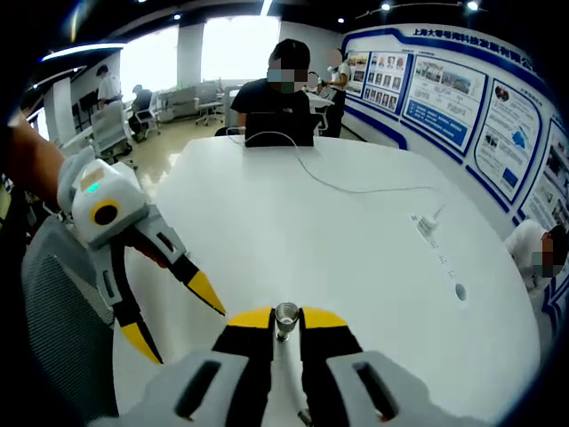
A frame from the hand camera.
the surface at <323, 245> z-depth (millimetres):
295
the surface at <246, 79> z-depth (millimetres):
3252
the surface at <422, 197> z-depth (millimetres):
462
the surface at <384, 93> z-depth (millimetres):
2251
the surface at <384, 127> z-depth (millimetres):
2482
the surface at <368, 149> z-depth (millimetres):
676
